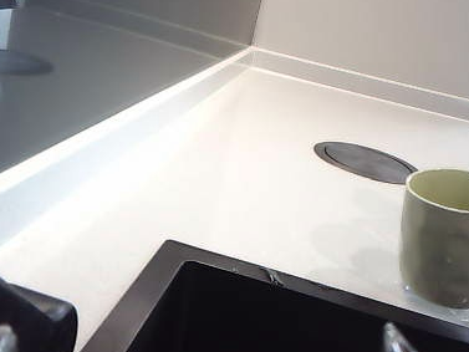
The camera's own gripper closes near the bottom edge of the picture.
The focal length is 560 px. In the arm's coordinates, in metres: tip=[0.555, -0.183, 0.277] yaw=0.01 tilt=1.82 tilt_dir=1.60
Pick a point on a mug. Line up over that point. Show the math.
Mug: at (457, 238)
Spot straight below the gripper: below the picture
Gap right in the picture ≈ 0.190 m
Gap up in the picture ≈ 0.329 m
Picture right, in the arm's axes = (cos(yaw), sin(yaw)) = (cos(0.01), sin(0.01)) = (1.000, 0.010)
Picture up, in the arm's axes = (-sin(yaw), cos(yaw)) = (-0.010, 1.000)
Move = gap right * picture right + gap up * picture up = 0.190 * (1.000, 0.010) + 0.329 * (-0.010, 1.000) = (0.187, 0.331) m
Goal = tip + move = (0.555, -0.183) + (0.187, 0.331) = (0.742, 0.148) m
Distance to move = sqrt(0.187^2 + 0.331^2) = 0.380 m
Lined up to begin with (within 0.02 m)? 0.380 >= 0.02, so no
